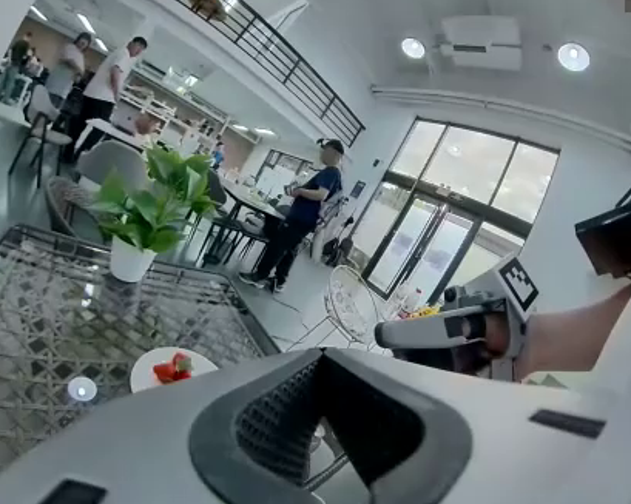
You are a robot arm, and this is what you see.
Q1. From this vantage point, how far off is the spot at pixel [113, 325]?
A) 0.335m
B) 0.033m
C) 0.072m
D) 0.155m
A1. A

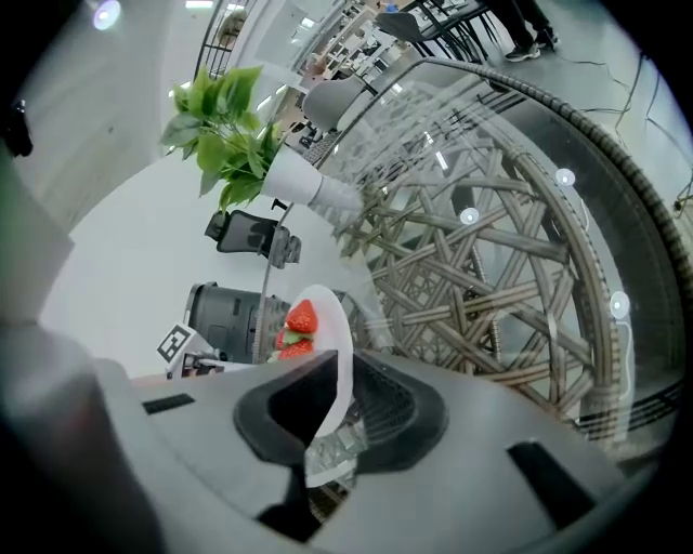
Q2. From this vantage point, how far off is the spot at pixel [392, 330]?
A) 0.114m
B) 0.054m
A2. A

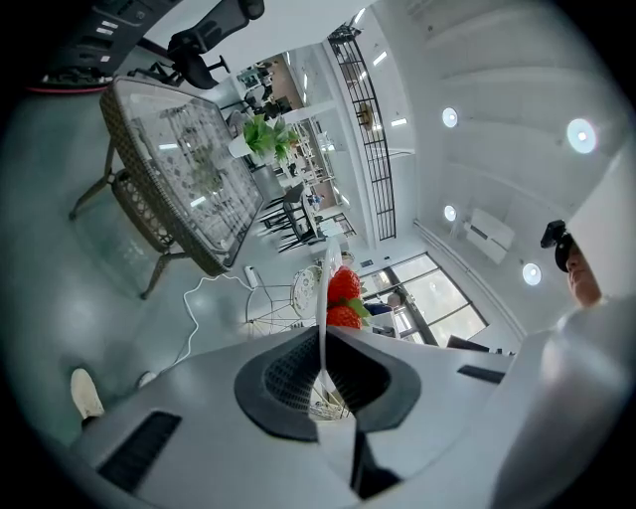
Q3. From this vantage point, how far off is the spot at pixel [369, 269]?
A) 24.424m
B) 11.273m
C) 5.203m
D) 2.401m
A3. C

